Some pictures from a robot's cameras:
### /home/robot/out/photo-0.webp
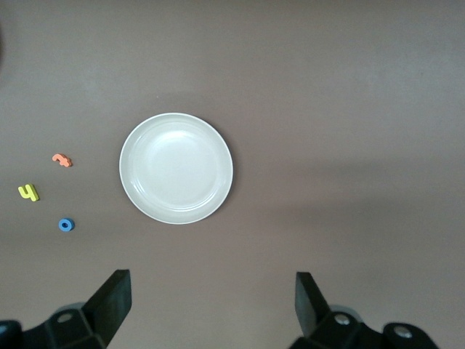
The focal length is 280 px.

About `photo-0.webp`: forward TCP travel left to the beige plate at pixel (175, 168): 356 mm
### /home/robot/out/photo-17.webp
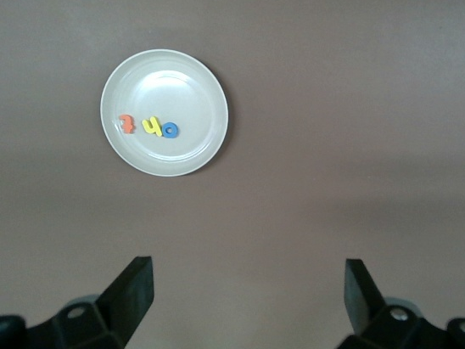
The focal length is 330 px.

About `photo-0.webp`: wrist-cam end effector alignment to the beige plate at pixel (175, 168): 93 mm to the left, then 32 mm up
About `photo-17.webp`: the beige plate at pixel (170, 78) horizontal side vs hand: left
